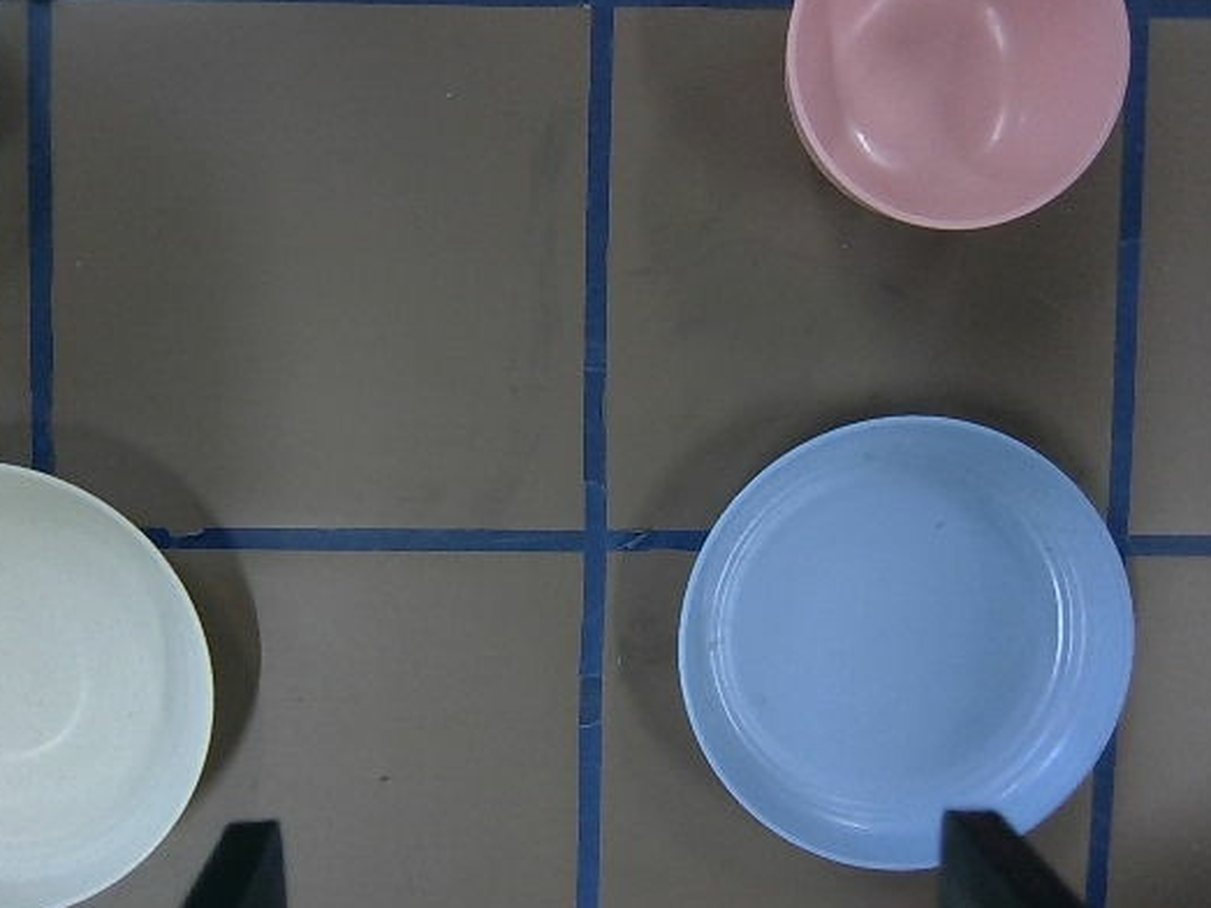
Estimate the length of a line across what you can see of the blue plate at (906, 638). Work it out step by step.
True size ≈ 19.9 cm
Edges: (690, 725), (1119, 556)
Apparent size = √((1119 − 690)² + (725 − 556)²) = 461 px
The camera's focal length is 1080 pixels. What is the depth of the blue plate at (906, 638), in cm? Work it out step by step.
Depth = focal length × true size ÷ apparent size = 1080 × 19.9 ÷ 461 = 46.6 cm
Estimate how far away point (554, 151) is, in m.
0.470
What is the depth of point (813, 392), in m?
0.480
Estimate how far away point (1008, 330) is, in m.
0.480
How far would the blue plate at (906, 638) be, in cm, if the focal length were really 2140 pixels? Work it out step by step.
Depth = focal length × true size ÷ apparent size = 2140 × 19.9 ÷ 461 = 92.4 cm
